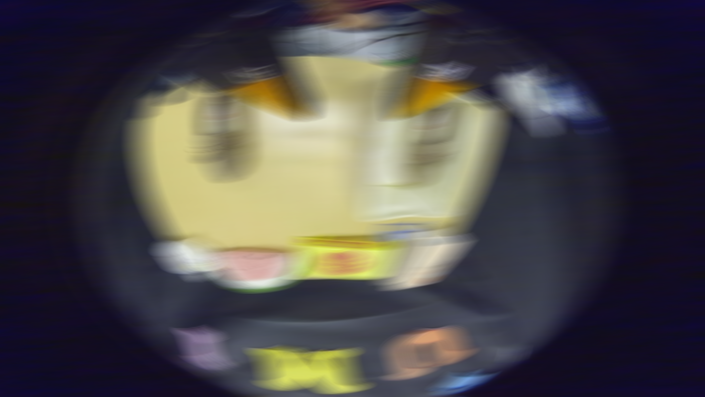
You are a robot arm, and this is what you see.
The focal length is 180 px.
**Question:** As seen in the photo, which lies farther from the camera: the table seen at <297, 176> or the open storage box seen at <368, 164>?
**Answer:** table

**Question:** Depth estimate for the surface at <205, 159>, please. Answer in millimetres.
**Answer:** 256

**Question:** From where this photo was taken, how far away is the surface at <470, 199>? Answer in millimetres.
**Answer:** 532

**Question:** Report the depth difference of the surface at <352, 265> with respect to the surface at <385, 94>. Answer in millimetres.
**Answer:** 327

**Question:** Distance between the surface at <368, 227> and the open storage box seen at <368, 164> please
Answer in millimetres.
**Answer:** 295

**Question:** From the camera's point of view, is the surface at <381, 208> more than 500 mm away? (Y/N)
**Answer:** N

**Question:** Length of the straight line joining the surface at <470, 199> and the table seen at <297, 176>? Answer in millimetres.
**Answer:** 580

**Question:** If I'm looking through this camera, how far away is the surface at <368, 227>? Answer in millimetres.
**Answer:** 512

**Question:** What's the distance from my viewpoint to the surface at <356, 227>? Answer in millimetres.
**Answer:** 506

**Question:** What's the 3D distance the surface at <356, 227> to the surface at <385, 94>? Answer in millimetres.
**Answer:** 408

